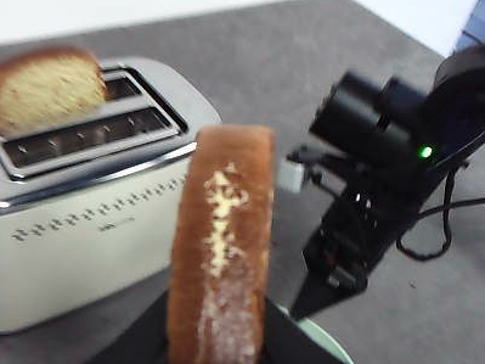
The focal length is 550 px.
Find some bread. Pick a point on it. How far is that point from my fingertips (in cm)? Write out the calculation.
Where the fingertips would meet: pixel (211, 293), depth ≈ 13.3 cm
Bread: pixel (221, 291), depth ≈ 8.8 cm
Forward = object depth - fingertip depth = 8.8 - 13.3 = -4.5 cm
Right of the fingertips ≈ 0.2 cm
Down from the fingertips ≈ -0.9 cm
Straight-line distance = √(forward² + right² + down²) = √((-4.5)² + 0.2² + (-0.9)²) = 4.6 cm
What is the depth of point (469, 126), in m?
0.401
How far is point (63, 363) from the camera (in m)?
0.501
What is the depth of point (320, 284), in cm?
48.7
